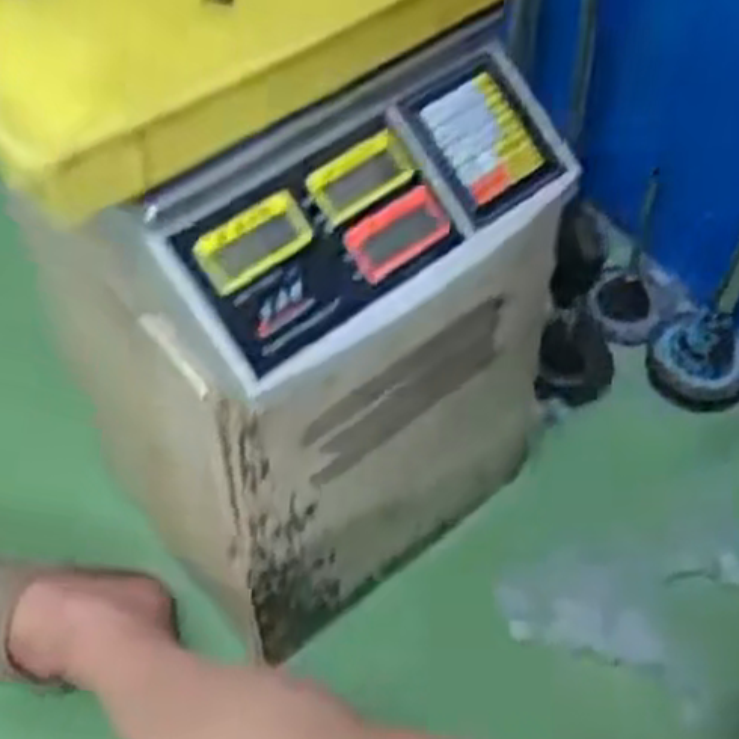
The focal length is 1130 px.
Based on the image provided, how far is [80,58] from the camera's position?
663mm

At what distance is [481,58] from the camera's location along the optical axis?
68.3 cm

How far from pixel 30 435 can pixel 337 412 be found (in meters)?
0.35

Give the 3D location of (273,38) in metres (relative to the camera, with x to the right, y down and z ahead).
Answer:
(-0.059, -0.204, 0.689)

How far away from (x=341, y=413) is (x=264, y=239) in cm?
17.0

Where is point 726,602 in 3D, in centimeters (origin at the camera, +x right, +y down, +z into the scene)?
(30.7, 20.0, 97.2)

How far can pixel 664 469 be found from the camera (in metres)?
1.10

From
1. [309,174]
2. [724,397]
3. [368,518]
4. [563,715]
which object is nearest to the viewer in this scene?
[309,174]

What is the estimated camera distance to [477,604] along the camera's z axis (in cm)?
102.1

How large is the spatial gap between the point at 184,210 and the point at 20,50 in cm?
15.0

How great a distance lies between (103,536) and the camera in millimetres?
997

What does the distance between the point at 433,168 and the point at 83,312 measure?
10.19 inches

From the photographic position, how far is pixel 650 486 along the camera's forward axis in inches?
43.08

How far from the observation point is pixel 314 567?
2.919 feet

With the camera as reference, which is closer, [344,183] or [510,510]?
[344,183]

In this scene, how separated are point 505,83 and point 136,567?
1.762 feet

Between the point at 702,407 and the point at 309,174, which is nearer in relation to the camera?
the point at 309,174

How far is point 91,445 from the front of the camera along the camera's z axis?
982mm

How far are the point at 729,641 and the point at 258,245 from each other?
1.862 feet

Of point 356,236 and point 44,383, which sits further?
point 44,383

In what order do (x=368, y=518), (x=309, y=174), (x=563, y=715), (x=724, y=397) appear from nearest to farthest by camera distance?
(x=309, y=174)
(x=368, y=518)
(x=563, y=715)
(x=724, y=397)

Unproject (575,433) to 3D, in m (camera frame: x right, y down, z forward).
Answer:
(0.205, 0.063, 1.123)

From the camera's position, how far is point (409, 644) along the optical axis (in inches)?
39.69
